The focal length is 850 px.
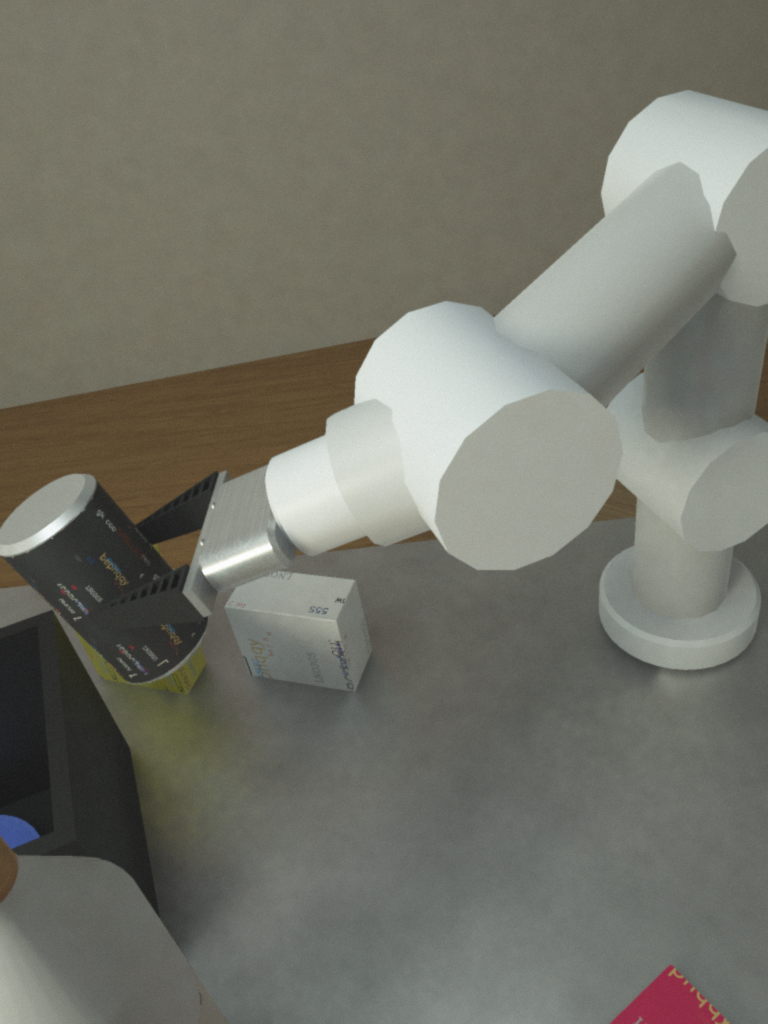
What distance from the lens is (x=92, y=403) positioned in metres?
2.949

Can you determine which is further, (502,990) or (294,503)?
(502,990)

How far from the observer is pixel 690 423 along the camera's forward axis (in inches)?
22.91

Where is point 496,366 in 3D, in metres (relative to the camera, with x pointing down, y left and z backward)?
(-0.068, -0.052, -0.393)

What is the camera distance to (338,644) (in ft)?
2.287

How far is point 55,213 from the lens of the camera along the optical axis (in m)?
2.629

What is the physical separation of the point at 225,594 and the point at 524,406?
21.57 inches

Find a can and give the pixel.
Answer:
(95, 571)

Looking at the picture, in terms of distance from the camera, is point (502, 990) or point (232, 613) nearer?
point (502, 990)

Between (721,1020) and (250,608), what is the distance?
0.431 m

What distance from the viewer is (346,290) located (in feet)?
9.508

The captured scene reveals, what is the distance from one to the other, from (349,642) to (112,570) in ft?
0.909

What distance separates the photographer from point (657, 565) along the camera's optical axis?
676 mm

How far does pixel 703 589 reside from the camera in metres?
0.677

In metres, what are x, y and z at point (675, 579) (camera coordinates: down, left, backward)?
(0.054, -0.232, -0.674)

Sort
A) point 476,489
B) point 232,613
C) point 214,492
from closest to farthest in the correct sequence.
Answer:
point 476,489
point 214,492
point 232,613

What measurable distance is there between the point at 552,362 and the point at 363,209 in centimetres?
249.3

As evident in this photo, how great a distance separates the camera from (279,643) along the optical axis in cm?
72.1
